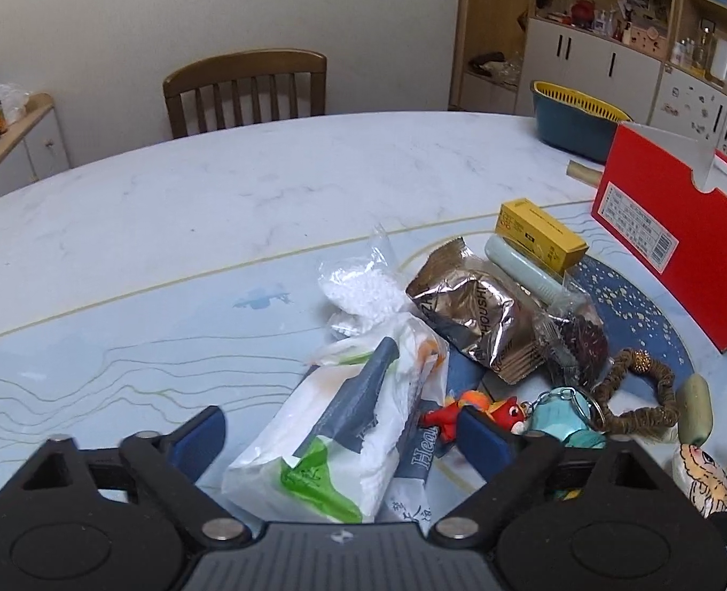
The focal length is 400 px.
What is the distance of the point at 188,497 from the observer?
64 millimetres

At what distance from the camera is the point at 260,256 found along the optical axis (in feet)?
0.939

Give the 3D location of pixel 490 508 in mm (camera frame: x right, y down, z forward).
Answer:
(24, 39, 65)

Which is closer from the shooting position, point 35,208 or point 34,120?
point 35,208

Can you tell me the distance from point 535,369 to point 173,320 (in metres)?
0.226

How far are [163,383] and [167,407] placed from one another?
1.7 cm

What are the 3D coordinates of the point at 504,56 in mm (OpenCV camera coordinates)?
(1127, -1885, 2602)

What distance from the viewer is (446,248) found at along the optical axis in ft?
0.841

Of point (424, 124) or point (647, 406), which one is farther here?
point (424, 124)

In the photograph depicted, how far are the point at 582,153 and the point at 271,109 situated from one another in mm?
866

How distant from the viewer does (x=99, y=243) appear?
0.295 metres

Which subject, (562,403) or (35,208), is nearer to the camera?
(562,403)

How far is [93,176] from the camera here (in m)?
0.399

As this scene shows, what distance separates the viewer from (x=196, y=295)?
253mm

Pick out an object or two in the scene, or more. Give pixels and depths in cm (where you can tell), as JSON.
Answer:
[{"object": "wooden chair", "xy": [245, 65], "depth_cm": 91.9}, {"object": "red toy", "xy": [446, 420]}, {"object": "foil snack bag", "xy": [474, 307], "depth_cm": 21.0}]

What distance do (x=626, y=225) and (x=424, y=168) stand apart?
0.222m

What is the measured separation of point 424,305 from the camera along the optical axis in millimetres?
215

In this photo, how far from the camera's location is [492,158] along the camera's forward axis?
454 mm
